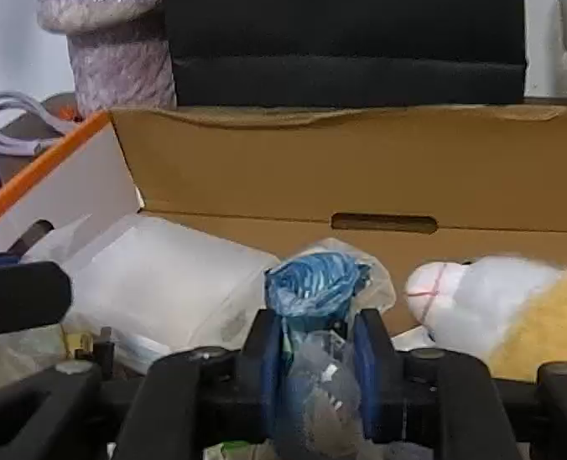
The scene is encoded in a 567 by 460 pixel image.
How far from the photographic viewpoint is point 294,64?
1.385 feet

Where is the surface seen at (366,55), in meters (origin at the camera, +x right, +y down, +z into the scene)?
(0.055, -0.116, 0.401)

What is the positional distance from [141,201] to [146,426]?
1.075ft

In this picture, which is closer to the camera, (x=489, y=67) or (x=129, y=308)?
(x=129, y=308)

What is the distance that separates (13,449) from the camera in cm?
6.8

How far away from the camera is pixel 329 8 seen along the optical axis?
1.290ft

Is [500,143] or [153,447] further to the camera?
[500,143]

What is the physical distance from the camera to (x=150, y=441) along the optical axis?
0.073 meters

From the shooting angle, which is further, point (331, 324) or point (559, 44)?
point (559, 44)

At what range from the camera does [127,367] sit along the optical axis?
0.236 metres

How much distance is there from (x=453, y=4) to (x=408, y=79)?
0.061 m

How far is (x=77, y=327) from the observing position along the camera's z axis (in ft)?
0.776

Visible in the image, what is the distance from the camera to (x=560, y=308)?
0.470 feet

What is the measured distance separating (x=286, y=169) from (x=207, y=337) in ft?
0.457

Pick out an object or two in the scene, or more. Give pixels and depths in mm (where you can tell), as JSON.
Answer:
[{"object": "crumpled blue-and-clear plastic wrapper", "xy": [315, 379]}, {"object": "open orange-edged cardboard box", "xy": [399, 178], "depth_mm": 324}]

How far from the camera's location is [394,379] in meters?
0.102

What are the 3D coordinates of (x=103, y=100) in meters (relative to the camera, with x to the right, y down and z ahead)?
(-0.156, -0.110, 0.514)

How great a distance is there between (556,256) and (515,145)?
0.201ft
